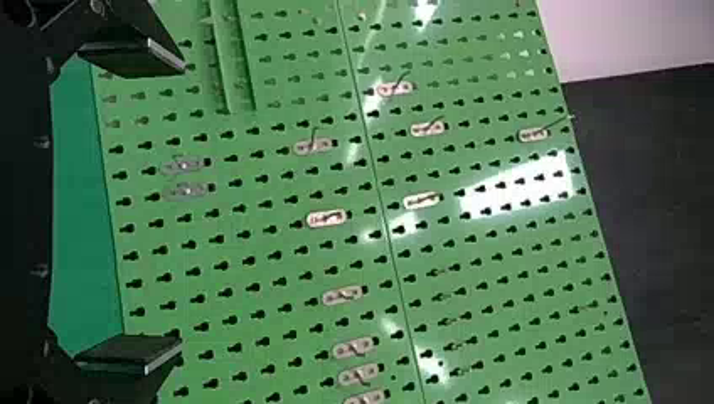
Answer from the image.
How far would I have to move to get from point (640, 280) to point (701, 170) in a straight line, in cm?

43.4 cm

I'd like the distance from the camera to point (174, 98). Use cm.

78.2 cm

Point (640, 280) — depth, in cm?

103.7 cm

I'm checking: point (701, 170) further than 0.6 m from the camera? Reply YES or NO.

YES

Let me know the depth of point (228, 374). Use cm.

73.2 cm

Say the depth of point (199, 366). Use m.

0.724 m

